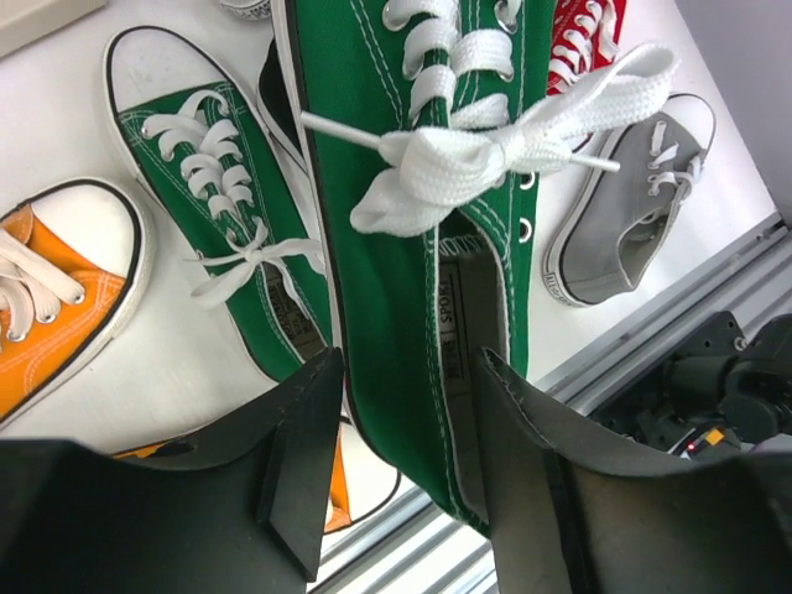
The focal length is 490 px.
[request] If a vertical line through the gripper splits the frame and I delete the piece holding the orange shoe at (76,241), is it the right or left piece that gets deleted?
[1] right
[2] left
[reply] 2
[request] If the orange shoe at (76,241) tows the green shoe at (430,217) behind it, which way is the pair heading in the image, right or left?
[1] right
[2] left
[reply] 2
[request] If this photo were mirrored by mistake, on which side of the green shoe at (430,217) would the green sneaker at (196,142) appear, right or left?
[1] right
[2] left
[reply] 1
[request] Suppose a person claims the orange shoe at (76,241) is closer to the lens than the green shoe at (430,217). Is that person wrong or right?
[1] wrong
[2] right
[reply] 1
